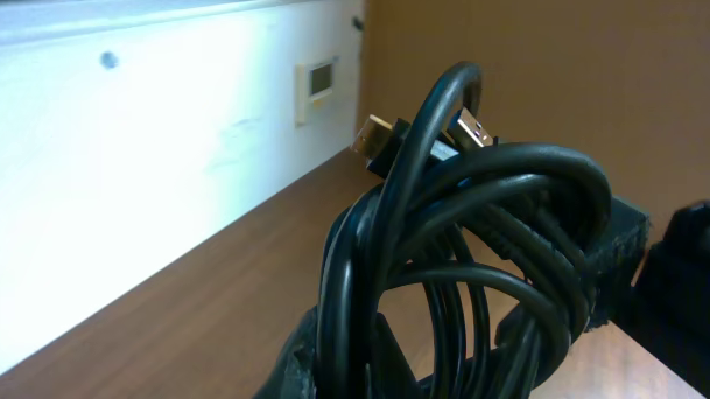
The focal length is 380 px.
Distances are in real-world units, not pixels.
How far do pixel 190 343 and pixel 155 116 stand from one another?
1.036 ft

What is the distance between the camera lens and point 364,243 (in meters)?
0.092

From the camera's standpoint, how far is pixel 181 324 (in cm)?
53.6

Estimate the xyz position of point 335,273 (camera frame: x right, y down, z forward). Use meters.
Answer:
(-0.005, 0.017, 0.088)

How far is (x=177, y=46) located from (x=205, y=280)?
35.2cm

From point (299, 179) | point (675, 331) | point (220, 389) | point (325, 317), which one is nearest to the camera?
point (325, 317)

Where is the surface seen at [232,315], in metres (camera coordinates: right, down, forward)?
(-0.180, 0.171, 0.555)

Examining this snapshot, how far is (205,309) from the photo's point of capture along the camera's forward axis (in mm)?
560

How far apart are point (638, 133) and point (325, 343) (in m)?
0.808

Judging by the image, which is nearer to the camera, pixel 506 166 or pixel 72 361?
pixel 506 166

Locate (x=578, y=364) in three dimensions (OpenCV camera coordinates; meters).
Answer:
(0.315, 0.232, 0.530)

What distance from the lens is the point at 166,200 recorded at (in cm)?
57.9

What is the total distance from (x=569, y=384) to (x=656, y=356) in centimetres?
40.6

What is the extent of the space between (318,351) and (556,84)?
0.789 meters

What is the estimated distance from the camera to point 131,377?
1.536 feet

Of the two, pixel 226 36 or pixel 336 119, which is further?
pixel 336 119

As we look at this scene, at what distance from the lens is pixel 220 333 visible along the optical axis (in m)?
0.530

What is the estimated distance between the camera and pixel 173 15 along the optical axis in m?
0.490

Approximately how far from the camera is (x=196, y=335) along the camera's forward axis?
1.719ft

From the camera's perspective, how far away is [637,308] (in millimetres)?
181

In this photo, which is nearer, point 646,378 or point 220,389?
point 220,389

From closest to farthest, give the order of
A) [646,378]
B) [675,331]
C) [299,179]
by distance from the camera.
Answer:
[675,331] → [646,378] → [299,179]

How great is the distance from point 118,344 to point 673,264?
59.4cm
